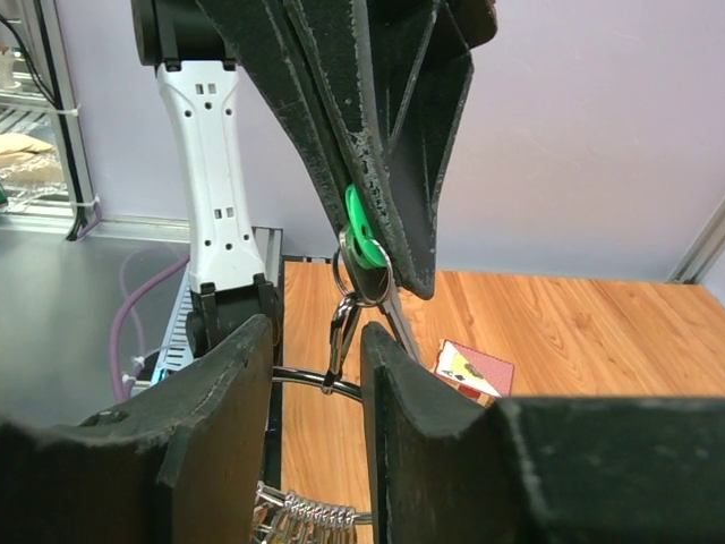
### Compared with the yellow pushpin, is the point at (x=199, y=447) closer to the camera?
no yellow pushpin in view

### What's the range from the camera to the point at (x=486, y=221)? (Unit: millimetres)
approx. 799 millimetres

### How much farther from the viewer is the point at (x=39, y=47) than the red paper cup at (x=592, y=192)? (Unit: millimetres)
not visible

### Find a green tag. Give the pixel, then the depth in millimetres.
(x=359, y=235), 119 millimetres

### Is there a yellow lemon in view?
no

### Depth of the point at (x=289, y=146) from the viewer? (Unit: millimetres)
approx. 702 millimetres

